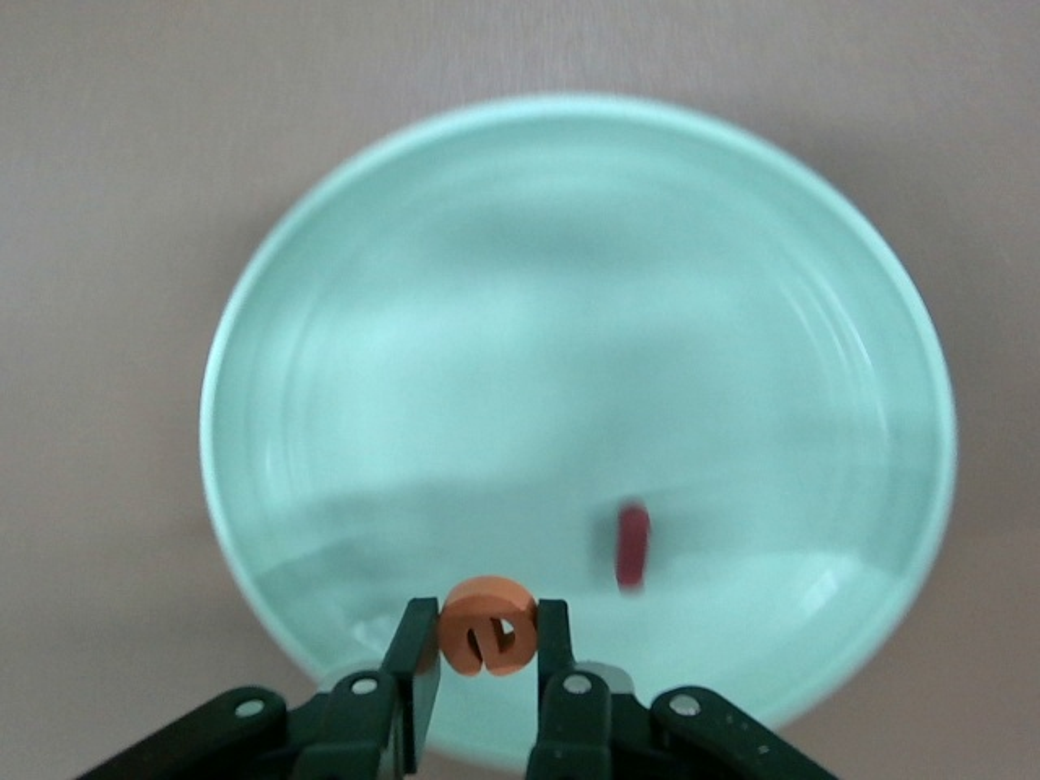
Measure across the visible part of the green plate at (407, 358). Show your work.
True size ~ 18.8 cm
Opposite edges: (207, 369), (954, 434)
Apparent size = sqrt((954 - 207)**2 + (434 - 369)**2) = 750 px
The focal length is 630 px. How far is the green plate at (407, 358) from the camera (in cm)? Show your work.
Distance from the camera = focal length * true size / apparent size = 630 * 18.8 / 750 = 15.8 cm
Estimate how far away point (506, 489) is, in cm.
18.7
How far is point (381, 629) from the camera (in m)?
0.20
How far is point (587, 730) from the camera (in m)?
0.10
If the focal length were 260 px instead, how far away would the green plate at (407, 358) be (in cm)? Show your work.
Distance from the camera = focal length * true size / apparent size = 260 * 18.8 / 750 = 6.5 cm
